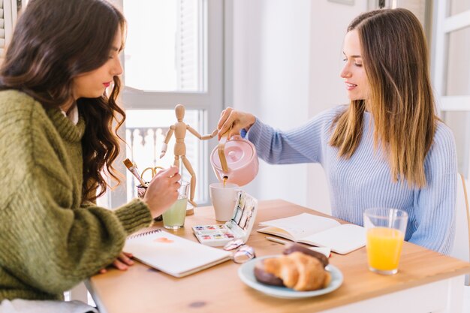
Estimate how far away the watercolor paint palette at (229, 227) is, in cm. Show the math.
Opposite edges: (200, 243), (256, 199)
True span ≈ 18.1 cm
Span in the image = √((256 − 200)² + (243 − 199)²) = 71 px
Focal length ≈ 410 px
Depth = focal length × true span / span in the image = 410 × 18.1 / 71 = 104.5 cm
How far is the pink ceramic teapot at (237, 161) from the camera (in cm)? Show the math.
Opposite edges: (239, 136), (239, 186)
True span ≈ 15.6 cm
Span in the image = 186 − 136 = 50 px
Depth = focal length × true span / span in the image = 410 × 15.6 / 50 = 127.9 cm
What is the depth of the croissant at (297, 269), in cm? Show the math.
Opposite edges: (263, 259), (329, 283)
True span ≈ 11.8 cm
Span in the image = √((329 − 263)² + (283 − 259)²) = 70 px
Depth = focal length × true span / span in the image = 410 × 11.8 / 70 = 69.1 cm
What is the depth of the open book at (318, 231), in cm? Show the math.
Opposite edges: (268, 220), (363, 246)
True span ≈ 25.3 cm
Span in the image = √((363 − 268)² + (246 − 220)²) = 98 px
Depth = focal length × true span / span in the image = 410 × 25.3 / 98 = 105.8 cm
